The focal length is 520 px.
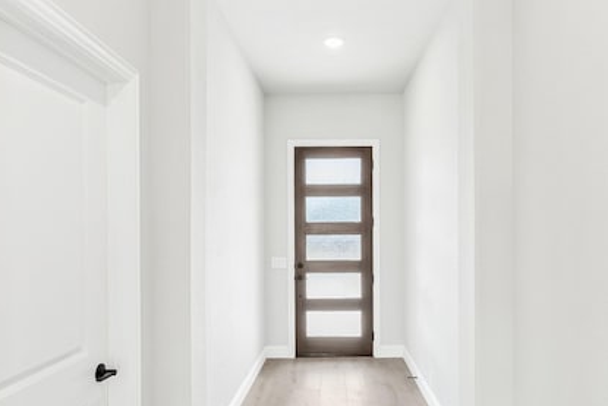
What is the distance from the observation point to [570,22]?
1.56 meters

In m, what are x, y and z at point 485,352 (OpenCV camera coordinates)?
(0.74, 0.61, 2.05)

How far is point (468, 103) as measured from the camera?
2163 mm

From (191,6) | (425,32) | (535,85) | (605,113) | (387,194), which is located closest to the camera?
(605,113)

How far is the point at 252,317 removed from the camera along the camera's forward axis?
4.69m

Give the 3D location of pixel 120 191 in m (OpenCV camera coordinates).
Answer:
(-0.65, -0.04, 1.89)

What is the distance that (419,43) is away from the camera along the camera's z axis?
403cm

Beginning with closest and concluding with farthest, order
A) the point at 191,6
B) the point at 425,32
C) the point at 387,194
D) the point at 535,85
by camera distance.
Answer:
the point at 535,85 < the point at 191,6 < the point at 425,32 < the point at 387,194

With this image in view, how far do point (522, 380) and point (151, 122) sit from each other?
1.78m

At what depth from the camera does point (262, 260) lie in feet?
17.5

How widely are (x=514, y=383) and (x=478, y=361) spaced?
17 cm

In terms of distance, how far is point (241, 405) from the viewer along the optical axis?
155 inches

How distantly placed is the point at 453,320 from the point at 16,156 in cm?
264

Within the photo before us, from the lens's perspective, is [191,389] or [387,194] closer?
[191,389]

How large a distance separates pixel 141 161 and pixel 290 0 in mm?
1789

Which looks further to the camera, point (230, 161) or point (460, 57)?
point (230, 161)

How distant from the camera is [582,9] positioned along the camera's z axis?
1.48 m

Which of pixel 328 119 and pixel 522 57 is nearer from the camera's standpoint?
pixel 522 57

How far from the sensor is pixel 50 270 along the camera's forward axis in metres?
1.51

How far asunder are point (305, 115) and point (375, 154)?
84 centimetres

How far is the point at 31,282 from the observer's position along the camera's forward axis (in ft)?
4.65

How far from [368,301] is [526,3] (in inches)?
155

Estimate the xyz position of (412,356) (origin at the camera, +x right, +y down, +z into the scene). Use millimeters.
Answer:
(1038, 1470, 4830)
